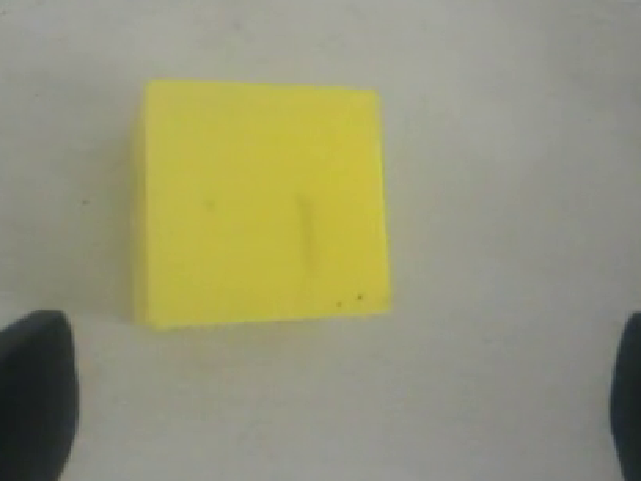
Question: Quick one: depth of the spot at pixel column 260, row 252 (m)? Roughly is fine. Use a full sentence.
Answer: Relative to the camera, the spot at pixel column 260, row 252 sits at a depth of 0.19 metres.

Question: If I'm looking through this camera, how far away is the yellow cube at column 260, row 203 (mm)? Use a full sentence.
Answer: The yellow cube at column 260, row 203 sits 187 millimetres from the camera.

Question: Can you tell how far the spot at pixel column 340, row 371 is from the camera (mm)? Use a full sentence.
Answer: The spot at pixel column 340, row 371 sits 243 millimetres from the camera.

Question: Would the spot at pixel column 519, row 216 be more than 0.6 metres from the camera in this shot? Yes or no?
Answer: No.

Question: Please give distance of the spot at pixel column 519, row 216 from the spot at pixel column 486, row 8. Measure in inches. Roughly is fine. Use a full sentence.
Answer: The real-world distance between the spot at pixel column 519, row 216 and the spot at pixel column 486, row 8 is approximately 3 inches.

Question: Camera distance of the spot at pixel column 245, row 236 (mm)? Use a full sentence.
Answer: The spot at pixel column 245, row 236 lies at roughly 185 millimetres from the camera.

